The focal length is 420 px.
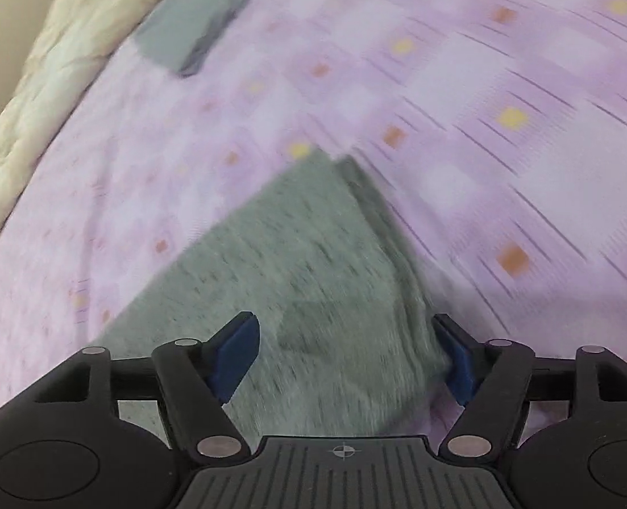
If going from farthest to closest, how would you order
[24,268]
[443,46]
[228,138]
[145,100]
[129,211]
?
[24,268]
[145,100]
[129,211]
[228,138]
[443,46]

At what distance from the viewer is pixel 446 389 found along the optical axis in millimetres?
113

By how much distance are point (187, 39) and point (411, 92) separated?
0.293 metres

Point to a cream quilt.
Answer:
[63, 62]

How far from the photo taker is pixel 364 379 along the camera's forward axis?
0.408 feet

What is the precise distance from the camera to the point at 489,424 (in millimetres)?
62

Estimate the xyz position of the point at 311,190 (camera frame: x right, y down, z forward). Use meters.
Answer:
(-0.001, -0.028, 0.184)

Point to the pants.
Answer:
(313,278)

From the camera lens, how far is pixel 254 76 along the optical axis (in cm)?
26.9

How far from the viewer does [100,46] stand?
639mm

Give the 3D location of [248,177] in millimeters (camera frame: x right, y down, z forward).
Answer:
(-35, -41, 227)

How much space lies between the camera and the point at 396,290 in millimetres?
134

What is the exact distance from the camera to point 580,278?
0.109 m

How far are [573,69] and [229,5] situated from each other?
0.322 m

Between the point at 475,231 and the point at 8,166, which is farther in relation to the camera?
the point at 8,166

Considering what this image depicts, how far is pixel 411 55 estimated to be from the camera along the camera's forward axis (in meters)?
0.187

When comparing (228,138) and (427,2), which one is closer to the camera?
(427,2)

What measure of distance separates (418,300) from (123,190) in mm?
298

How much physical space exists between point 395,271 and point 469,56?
0.343ft
